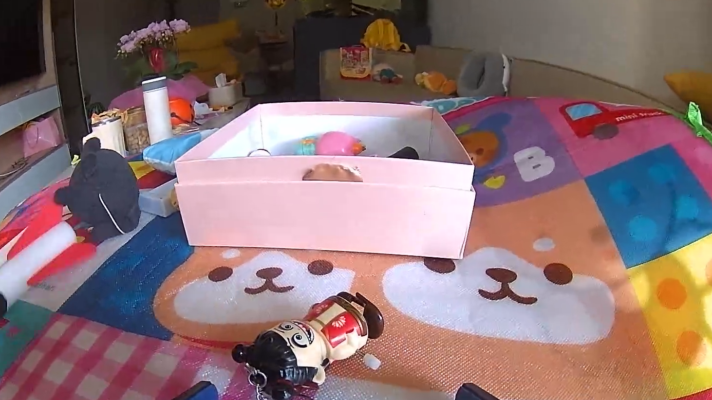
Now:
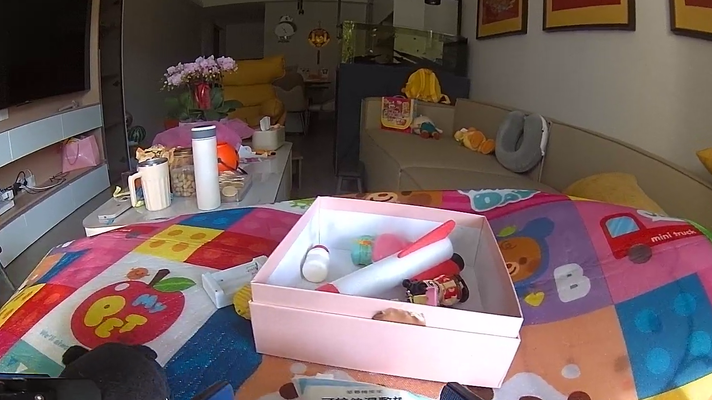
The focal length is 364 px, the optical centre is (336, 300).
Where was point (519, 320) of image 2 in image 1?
[469, 168]
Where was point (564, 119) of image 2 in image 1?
[526, 56]
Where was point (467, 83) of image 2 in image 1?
[427, 32]
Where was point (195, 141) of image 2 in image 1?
[146, 93]
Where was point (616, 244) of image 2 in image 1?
[578, 125]
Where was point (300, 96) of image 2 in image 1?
[258, 57]
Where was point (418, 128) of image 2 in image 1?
[378, 74]
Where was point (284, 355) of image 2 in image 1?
[217, 244]
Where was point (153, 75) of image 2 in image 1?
[108, 51]
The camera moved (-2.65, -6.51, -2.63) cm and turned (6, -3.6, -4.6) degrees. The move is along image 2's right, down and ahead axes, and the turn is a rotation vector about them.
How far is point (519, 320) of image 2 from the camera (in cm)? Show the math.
Match in image 1: (469, 168)
Lens distortion: too large to triangulate
Estimated depth ≈ 22.5 cm
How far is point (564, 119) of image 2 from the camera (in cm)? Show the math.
Match in image 1: (526, 56)
Lens distortion: too large to triangulate
Estimated depth ≈ 134.3 cm
